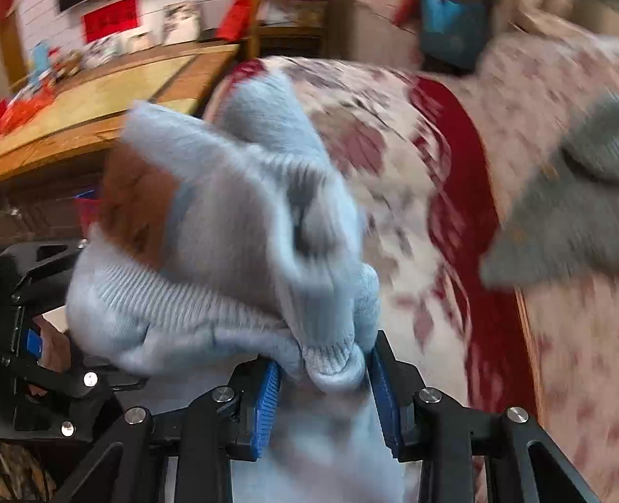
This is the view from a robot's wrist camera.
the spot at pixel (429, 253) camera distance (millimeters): 438
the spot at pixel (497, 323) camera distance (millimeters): 351
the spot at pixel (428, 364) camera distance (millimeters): 311
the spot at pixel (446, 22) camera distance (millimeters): 574
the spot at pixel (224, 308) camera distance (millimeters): 97
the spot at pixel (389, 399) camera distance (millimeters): 79
